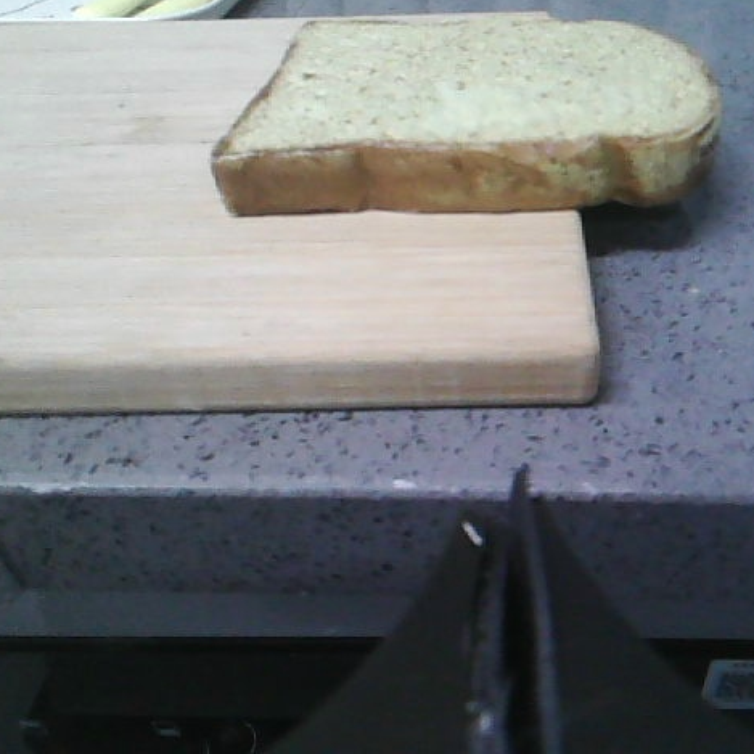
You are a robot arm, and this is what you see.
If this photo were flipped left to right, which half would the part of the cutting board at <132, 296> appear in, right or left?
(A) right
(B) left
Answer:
A
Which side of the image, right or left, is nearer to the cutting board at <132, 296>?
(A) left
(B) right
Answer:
A
